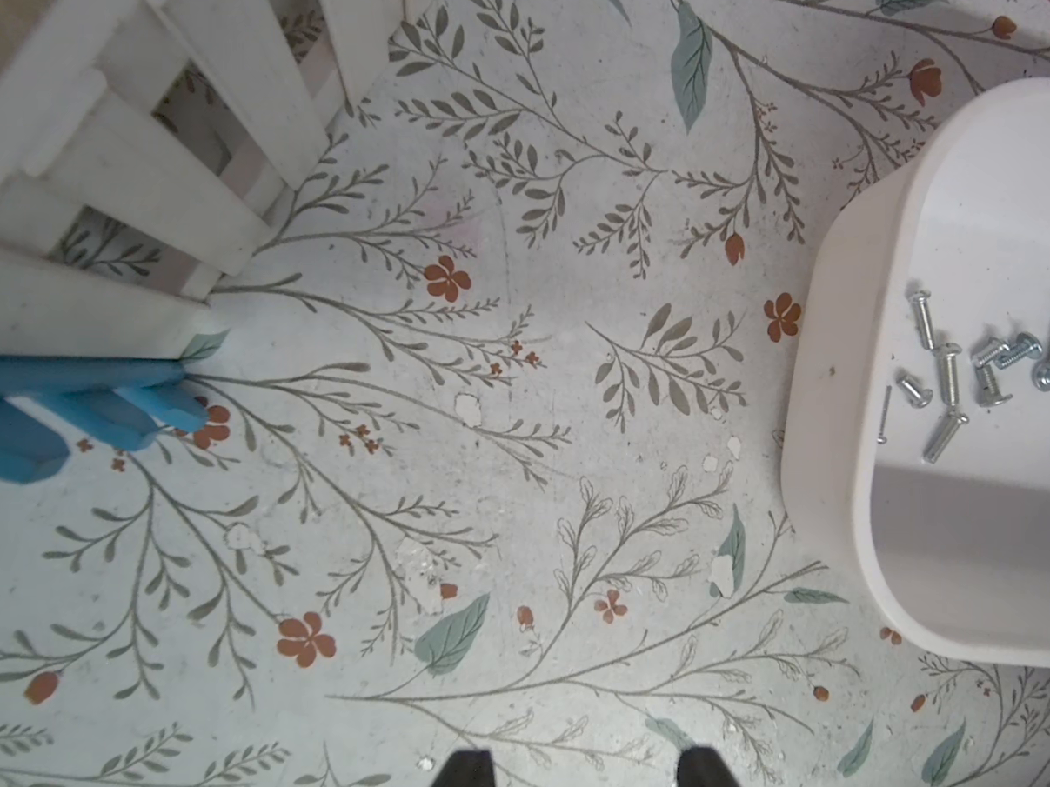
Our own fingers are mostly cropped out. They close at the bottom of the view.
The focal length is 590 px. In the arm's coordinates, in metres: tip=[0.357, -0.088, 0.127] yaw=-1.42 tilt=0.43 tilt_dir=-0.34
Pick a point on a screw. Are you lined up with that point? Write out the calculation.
Screw: pixel (957, 418)
Going straight down, the gripper lands at: (526, 565)
Error right in the image: about 0.176 m
Error up in the image: about 0.049 m
Image right, in the arm's axes = (cos(yaw), sin(yaw)) = (cos(-1.42), sin(-1.42)) = (0.150, -0.989)
Image up, in the arm's axes = (-sin(yaw), cos(yaw)) = (0.989, 0.150)
Move = error right * image right + error up * image up = 0.176 * (0.150, -0.989) + 0.049 * (0.989, 0.150) = (0.075, -0.167) m
Goal = tip + move = (0.357, -0.088) + (0.075, -0.167) = (0.432, -0.255) m
Length of the move = sqrt(0.075^2 + (-0.167)^2) = 0.183 m
Lined up (within 0.02 m)? 0.183 >= 0.02, so no
